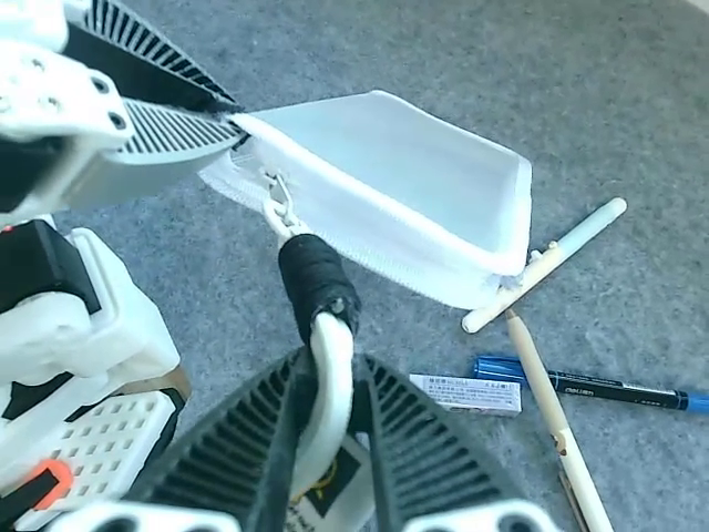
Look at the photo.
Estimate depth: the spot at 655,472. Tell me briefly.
It's 26.4cm away.
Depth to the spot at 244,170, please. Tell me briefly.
Approximately 19.3cm.
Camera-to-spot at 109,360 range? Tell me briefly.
Around 20.2cm.
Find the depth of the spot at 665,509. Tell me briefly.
Its depth is about 25.6cm.
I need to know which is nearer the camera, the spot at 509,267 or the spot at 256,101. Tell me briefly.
The closer one is the spot at 509,267.
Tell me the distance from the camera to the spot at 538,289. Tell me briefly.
31.2cm, roughly.
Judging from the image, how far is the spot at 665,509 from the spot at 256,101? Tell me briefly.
~36.5cm
